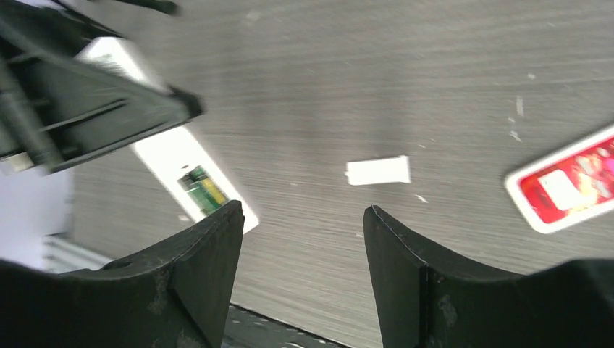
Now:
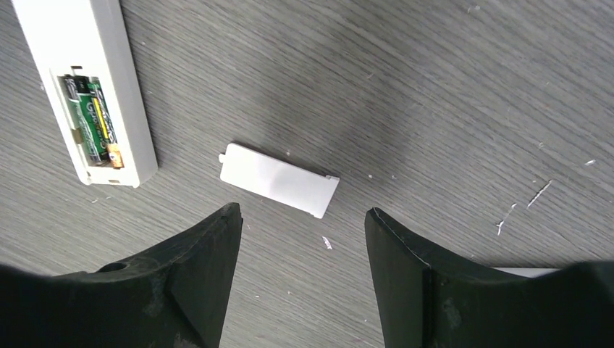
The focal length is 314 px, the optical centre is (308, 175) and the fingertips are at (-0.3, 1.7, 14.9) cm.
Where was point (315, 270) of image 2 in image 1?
[424, 222]
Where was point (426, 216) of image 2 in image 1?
[467, 152]
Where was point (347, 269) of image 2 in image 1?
[443, 212]
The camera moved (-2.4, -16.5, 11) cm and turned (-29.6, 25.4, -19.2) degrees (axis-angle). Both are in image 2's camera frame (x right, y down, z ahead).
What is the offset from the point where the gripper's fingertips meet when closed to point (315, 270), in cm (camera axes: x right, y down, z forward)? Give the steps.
Same point in image 1: (424, 222)
Lens distortion: small
With the camera's turn undone = (424, 222) rotated by (29.6, -25.4, 19.2) degrees = (288, 69)
Disparity in y = 69 − 270 = -201 px
Pixels from centre = 69 − 175 = -106 px
Depth = (focal length × move down − pixels from centre × move ahead) / disparity = (314 × (-16.5) − (-106) × 11) / (-201) = (-5181 − (-1166)) / (-201) = -4015 / (-201) = 20.0 cm
Right of the camera = (x − centre x) × depth / focal length = (315 − 308) × 20.0 / 314 = 0.4 cm
Down from the camera = (y − centre y) × depth / focal length = (270 − 175) × 20.0 / 314 = 6.1 cm
Offset = (right, down, depth) − fingertips = (0.4, 6.1, 20.0) − (-0.3, 1.7, 14.9) = (0.7, 4.4, 5.1) cm
Is that point where the fingertips would close? no
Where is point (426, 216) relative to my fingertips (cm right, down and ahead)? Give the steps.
Same point in image 1: (467, 152)
Lens distortion: small
With the camera's turn undone = (467, 152) rotated by (29.6, -25.4, 19.2) degrees = (353, 17)
Disparity in y = 17 − 216 = -199 px
Pixels from centre = 17 − 175 = -158 px
Depth = (focal length × move down − pixels from centre × move ahead) / disparity = (314 × (-16.5) − (-158) × 11) / (-199) = (-5181 − (-1738)) / (-199) = -3443 / (-199) = 17.3 cm
Right of the camera = (x − centre x) × depth / focal length = (426 − 308) × 17.3 / 314 = 6.5 cm
Down from the camera = (y − centre y) × depth / focal length = (216 − 175) × 17.3 / 314 = 2.3 cm
Offset = (right, down, depth) − fingertips = (6.5, 2.3, 17.3) − (-0.3, 1.7, 14.9) = (6.8, 0.6, 2.4) cm
Is that point where the fingertips would close? no
